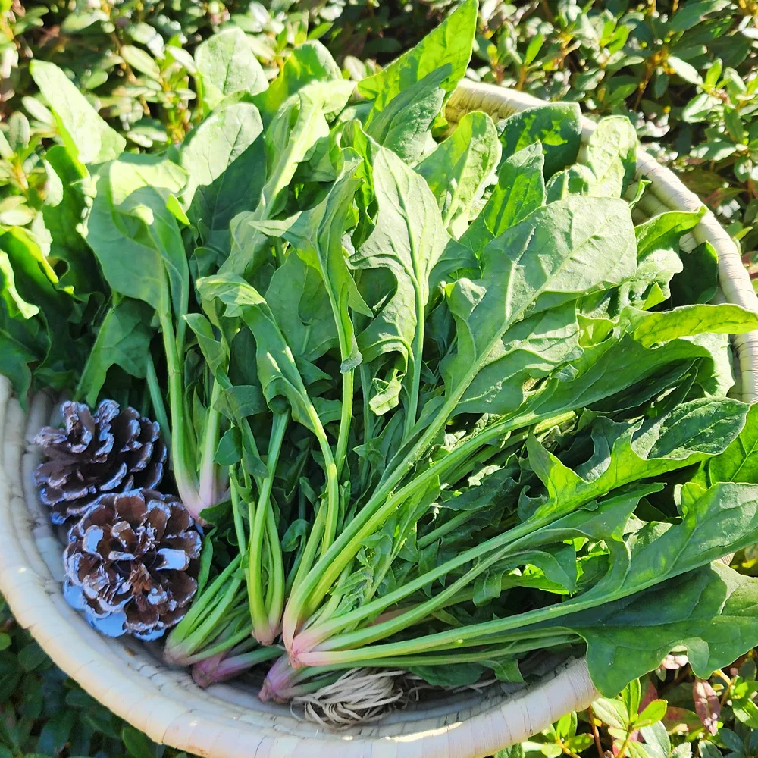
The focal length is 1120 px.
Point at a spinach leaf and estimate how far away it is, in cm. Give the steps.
Pixel: (76, 117)
Opposite edges: (33, 61), (108, 160)
Size in the image = √((108 - 33)² + (160 - 61)²) = 124 px
Actual size ≈ 5.9 cm
Depth = focal length × actual size / size in the image = 1120 × 5.9 / 124 = 53.3 cm
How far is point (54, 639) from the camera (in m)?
0.45
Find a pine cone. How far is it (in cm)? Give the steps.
Pixel: (133, 564)
Opposite edges: (117, 635), (149, 490)
Size in the image = √((149 - 117)² + (635 - 490)²) = 148 px
Actual size ≈ 6.3 cm
Depth = focal length × actual size / size in the image = 1120 × 6.3 / 148 = 47.7 cm
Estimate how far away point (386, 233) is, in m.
0.43
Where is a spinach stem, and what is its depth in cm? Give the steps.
Pixel: (259, 534)
Opposite edges: (257, 639), (275, 414)
Size in the image = √((275 - 257)² + (639 - 414)²) = 226 px
Actual size ≈ 9.3 cm
Depth = focal length × actual size / size in the image = 1120 × 9.3 / 226 = 46.1 cm
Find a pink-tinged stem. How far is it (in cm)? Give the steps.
Pixel: (230, 665)
Opposite edges: (192, 677), (279, 649)
Size in the image = √((279 - 192)² + (677 - 649)²) = 91 px
Actual size ≈ 3.9 cm
Depth = focal length × actual size / size in the image = 1120 × 3.9 / 91 = 48.0 cm
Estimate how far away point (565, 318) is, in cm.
42.5
